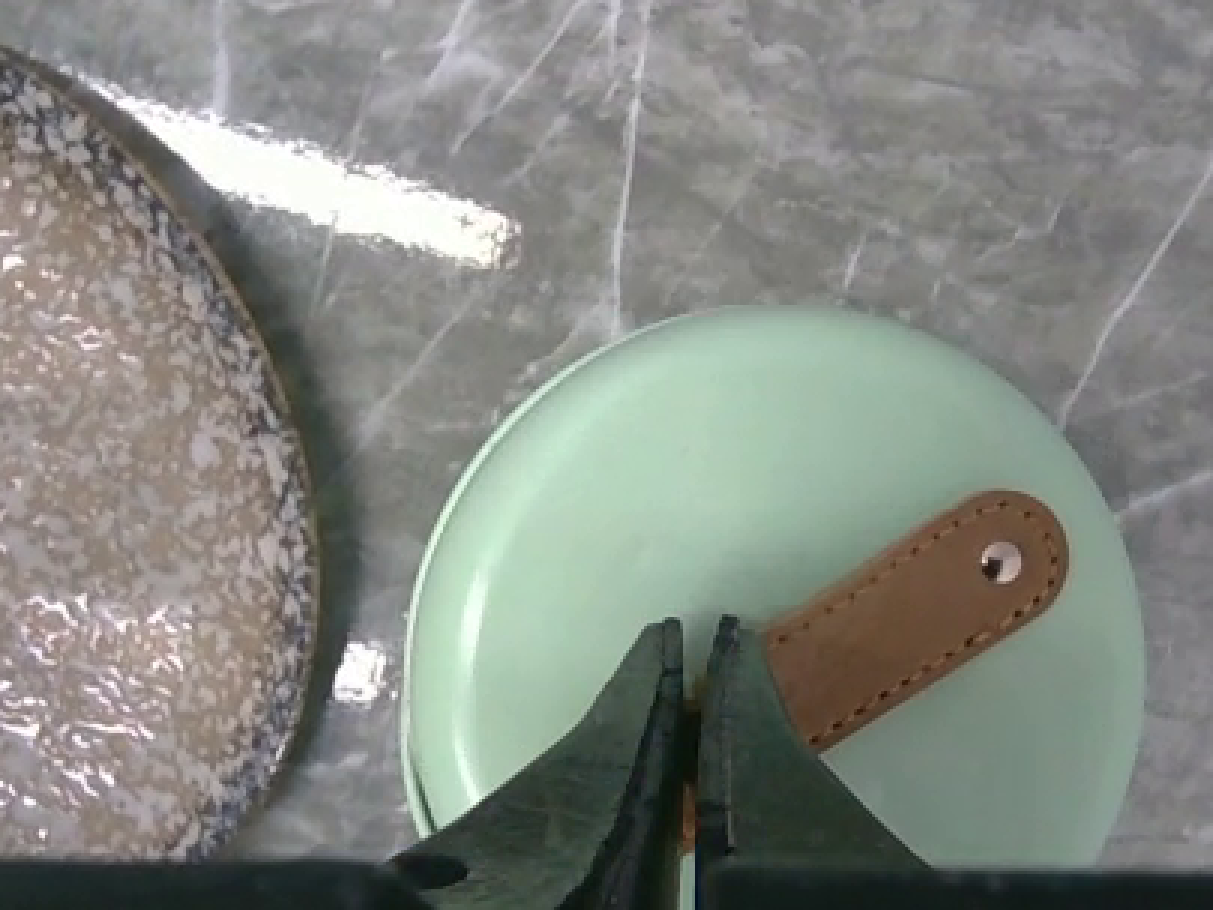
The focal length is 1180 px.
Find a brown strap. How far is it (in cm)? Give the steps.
Pixel: (974, 570)
Opposite edges: (881, 552), (954, 665)
Apparent size = √((954 - 881)² + (665 - 552)²) = 135 px
Actual size ≈ 1.9 cm
Distance = focal length × actual size / apparent size = 1180 × 1.9 / 135 = 16.6 cm
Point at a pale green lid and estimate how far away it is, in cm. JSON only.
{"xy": [729, 456], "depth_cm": 15.5}
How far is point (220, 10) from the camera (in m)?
0.30
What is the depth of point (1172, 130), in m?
0.33
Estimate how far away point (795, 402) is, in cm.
15.6
